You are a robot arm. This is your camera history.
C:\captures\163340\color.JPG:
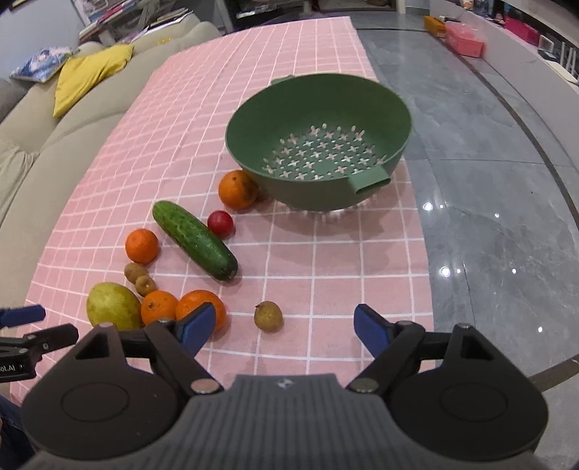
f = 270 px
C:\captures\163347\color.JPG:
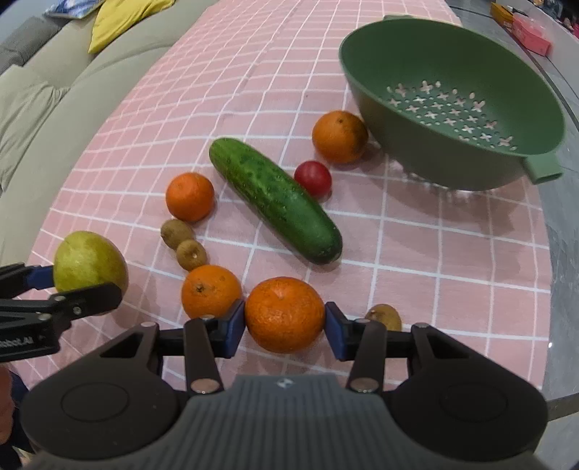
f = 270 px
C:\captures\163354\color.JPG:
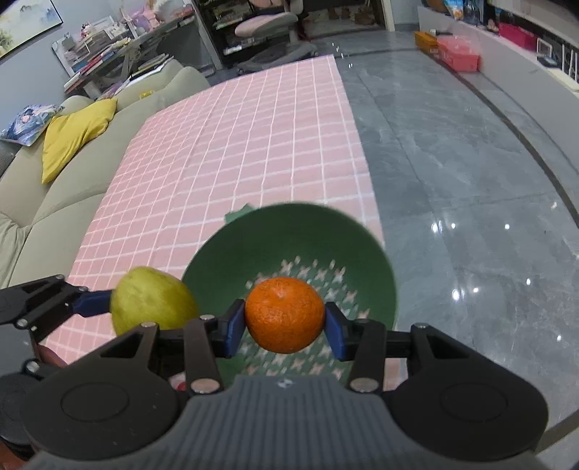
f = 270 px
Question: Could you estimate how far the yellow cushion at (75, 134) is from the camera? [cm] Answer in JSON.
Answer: {"estimate_cm": 90.9}

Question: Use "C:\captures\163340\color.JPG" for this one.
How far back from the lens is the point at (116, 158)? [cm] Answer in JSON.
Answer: {"estimate_cm": 46.7}

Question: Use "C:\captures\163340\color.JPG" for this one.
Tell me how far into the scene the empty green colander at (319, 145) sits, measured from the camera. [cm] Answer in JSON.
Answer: {"estimate_cm": 34.8}

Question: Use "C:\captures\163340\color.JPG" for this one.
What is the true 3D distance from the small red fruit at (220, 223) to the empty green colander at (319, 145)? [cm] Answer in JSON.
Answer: {"estimate_cm": 17.1}

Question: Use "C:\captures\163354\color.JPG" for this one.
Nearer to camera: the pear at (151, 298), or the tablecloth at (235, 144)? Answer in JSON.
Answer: {"estimate": "pear"}

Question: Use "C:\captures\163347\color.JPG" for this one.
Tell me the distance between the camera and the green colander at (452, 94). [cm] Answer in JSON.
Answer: {"estimate_cm": 22.6}

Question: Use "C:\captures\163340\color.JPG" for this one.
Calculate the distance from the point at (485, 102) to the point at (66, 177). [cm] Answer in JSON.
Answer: {"estimate_cm": 167.7}

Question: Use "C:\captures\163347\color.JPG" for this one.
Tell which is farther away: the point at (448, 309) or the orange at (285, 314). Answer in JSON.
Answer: {"estimate": "point at (448, 309)"}

